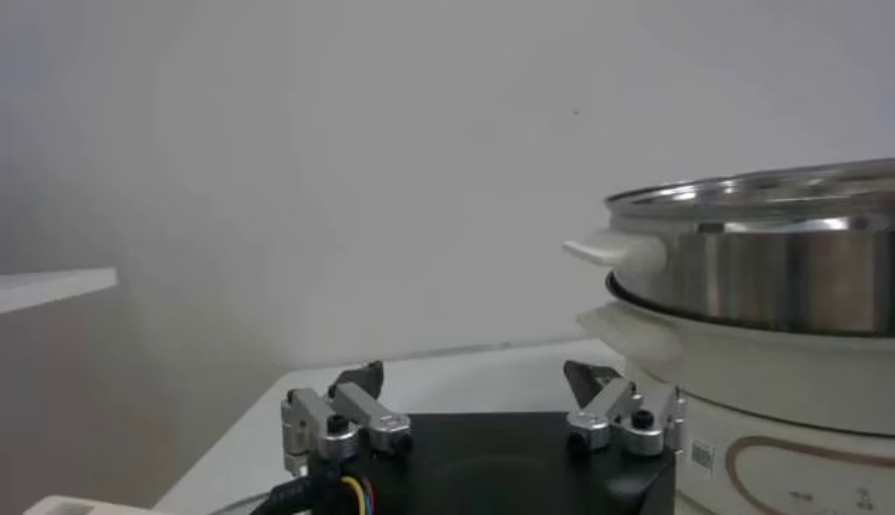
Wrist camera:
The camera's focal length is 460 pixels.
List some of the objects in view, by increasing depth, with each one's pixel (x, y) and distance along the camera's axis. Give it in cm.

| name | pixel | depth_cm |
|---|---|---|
| stainless steel steamer pot | [811, 249] | 23.1 |
| white electric cooker | [768, 298] | 24.6 |
| white plastic object | [631, 252] | 29.6 |
| white plastic object | [635, 335] | 30.6 |
| white shelf | [17, 291] | 38.3 |

